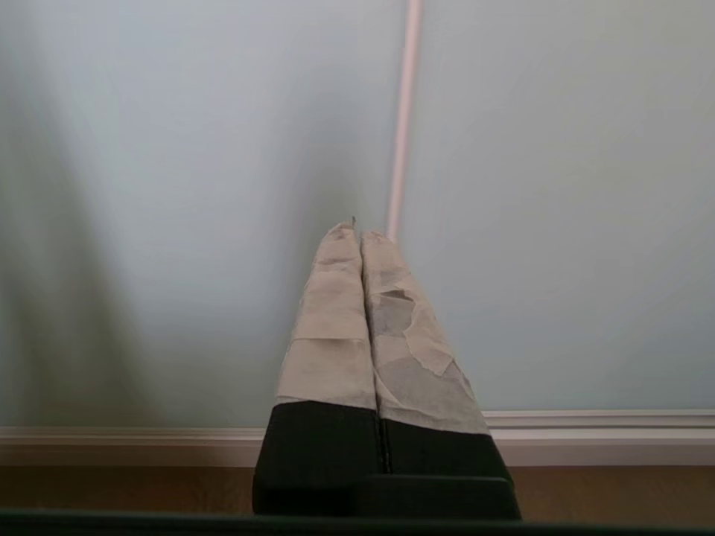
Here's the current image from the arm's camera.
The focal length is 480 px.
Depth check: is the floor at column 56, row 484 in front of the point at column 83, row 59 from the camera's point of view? no
